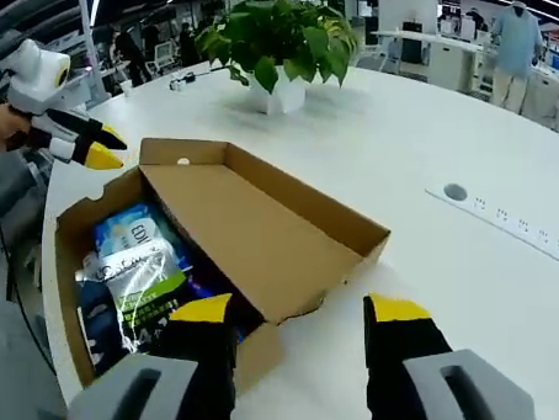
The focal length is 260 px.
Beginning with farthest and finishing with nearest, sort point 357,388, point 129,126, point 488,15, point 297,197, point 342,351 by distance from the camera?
point 488,15, point 129,126, point 297,197, point 342,351, point 357,388

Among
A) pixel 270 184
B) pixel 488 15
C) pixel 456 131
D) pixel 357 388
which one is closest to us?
pixel 357 388

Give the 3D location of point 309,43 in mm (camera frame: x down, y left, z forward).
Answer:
(-322, -54, 428)

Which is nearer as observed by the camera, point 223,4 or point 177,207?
point 177,207

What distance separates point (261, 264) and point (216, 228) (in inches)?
2.38

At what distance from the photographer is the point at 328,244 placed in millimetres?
278

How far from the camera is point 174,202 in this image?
26.1 centimetres

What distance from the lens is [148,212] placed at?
1.098 ft

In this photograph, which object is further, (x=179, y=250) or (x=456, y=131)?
(x=456, y=131)

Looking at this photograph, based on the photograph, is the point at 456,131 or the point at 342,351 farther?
the point at 456,131

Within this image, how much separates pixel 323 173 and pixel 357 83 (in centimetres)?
52.9

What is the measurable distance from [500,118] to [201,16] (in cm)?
647.7

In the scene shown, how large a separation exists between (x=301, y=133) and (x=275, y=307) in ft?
1.388

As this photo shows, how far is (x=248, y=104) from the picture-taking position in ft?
2.288

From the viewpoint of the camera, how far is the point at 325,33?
1.401 ft

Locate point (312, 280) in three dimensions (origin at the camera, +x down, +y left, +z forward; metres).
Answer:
(0.058, -0.026, 0.208)

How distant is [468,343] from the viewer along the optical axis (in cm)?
18.0

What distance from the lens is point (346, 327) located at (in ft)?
0.746

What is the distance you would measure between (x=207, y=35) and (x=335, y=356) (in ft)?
2.128

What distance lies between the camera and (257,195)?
35.0cm

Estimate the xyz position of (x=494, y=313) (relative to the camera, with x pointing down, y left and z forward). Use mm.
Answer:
(120, -225, 191)

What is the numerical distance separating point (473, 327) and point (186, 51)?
350.2 cm

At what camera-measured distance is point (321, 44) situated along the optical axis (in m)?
0.438
